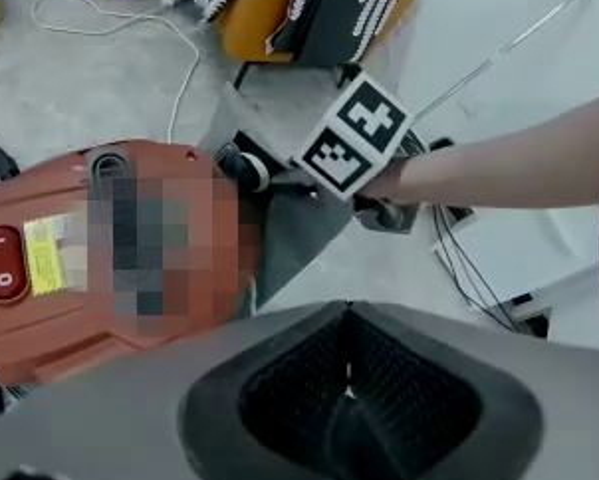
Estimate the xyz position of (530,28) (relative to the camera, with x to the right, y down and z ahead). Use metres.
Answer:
(0.719, -0.625, 0.611)

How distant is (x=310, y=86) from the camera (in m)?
1.157

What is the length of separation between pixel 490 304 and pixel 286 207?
97.0 centimetres

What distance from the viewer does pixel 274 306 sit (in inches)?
29.51

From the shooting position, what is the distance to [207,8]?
0.696 meters

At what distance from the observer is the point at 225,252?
27.8cm

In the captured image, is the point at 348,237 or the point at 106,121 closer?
the point at 106,121

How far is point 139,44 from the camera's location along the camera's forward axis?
2.707ft

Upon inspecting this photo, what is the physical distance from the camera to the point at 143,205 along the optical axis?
0.850ft

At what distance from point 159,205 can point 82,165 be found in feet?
0.265

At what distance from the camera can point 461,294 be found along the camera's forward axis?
1072mm

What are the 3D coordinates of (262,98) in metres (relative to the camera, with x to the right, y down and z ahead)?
(-0.143, -0.499, 0.997)

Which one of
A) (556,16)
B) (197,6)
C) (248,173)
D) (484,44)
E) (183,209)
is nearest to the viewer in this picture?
(183,209)

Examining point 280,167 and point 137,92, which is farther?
point 137,92

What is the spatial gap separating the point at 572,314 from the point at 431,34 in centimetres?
123.3

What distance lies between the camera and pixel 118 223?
0.227 m

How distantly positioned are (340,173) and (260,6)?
66.5 centimetres

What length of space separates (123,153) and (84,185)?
47mm

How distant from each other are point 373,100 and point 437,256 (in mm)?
997

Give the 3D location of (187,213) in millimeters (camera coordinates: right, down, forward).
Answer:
(-103, -22, 273)

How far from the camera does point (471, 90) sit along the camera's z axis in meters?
0.945

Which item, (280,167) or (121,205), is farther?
(280,167)

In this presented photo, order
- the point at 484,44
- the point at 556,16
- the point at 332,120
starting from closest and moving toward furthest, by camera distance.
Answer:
the point at 332,120
the point at 556,16
the point at 484,44
